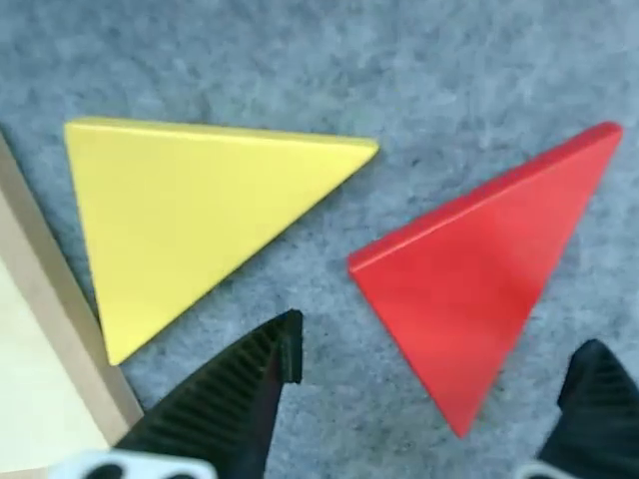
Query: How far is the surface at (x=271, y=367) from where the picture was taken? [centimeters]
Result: Approximately 10.3 cm.
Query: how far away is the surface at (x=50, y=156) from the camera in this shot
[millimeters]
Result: The depth is 113 mm.
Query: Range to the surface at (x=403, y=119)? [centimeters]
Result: Looks like 10.6 cm.
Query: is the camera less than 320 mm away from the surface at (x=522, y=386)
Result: Yes.
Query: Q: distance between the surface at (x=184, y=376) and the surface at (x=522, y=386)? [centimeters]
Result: ~10.3 cm
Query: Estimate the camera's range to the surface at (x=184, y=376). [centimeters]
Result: Looks like 13.9 cm.
